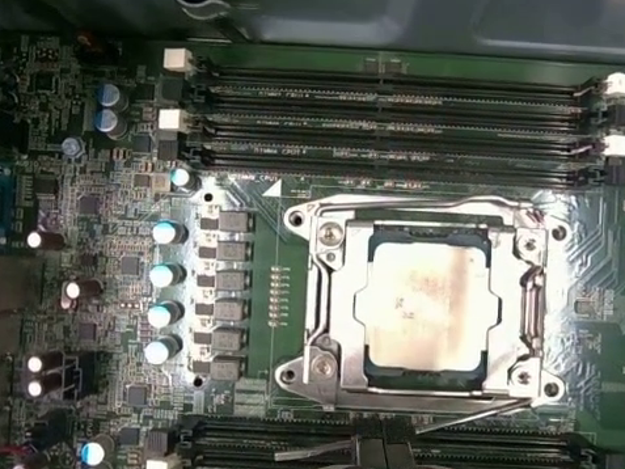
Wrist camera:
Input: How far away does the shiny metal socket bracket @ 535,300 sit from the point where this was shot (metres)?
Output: Around 0.177 metres
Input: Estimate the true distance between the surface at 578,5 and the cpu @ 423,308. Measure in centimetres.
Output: Around 10.7 centimetres
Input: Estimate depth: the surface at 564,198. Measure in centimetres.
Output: Around 18.2 centimetres
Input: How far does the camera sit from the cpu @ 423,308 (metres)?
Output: Around 0.177 metres
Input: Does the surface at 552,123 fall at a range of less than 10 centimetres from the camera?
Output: No
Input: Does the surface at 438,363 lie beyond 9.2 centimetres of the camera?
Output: Yes
